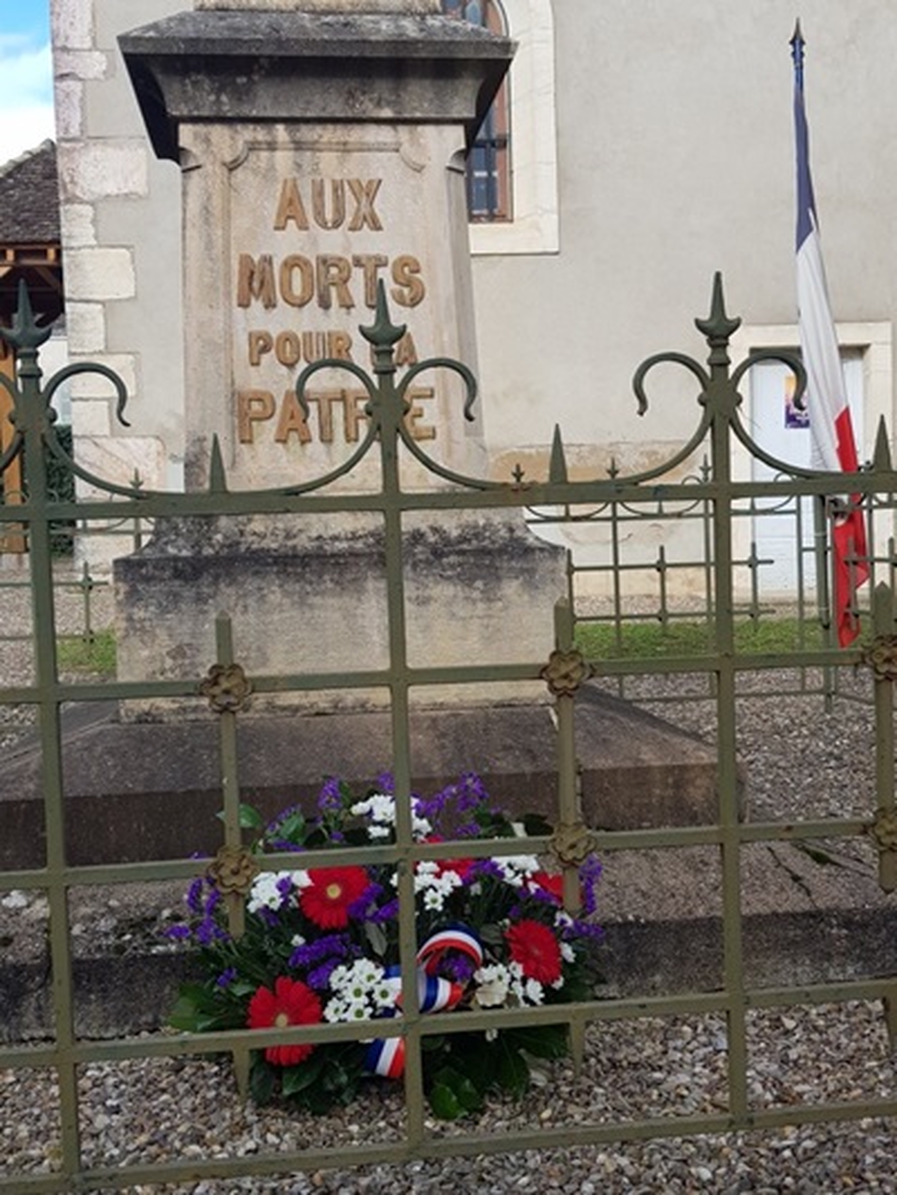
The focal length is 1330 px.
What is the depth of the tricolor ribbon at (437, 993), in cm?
241.0
